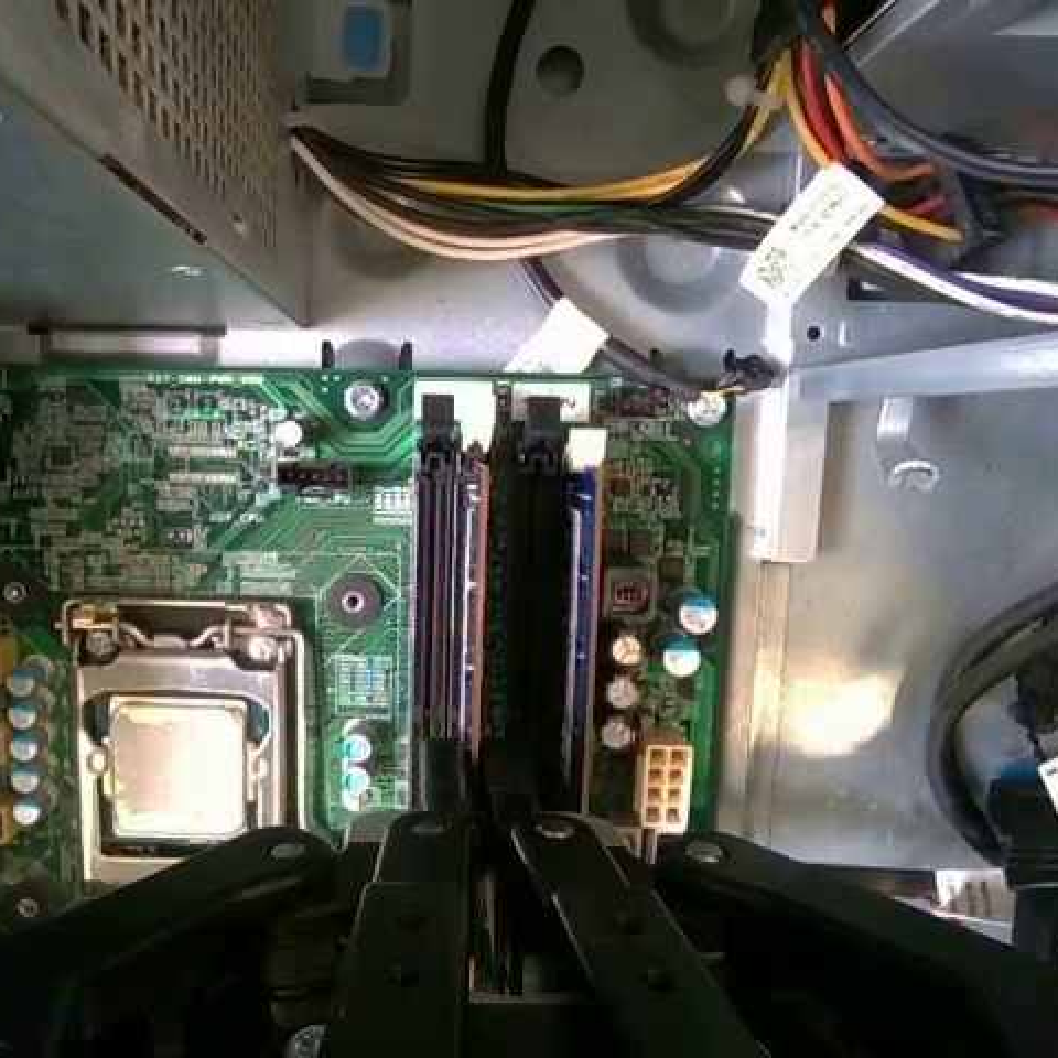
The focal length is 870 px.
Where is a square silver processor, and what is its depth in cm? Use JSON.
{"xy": [177, 750], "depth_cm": 19.1}
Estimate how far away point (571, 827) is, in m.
0.124
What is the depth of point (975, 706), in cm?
20.6
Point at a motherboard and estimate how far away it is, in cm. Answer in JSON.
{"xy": [51, 629], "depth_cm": 19.2}
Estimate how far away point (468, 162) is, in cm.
17.8
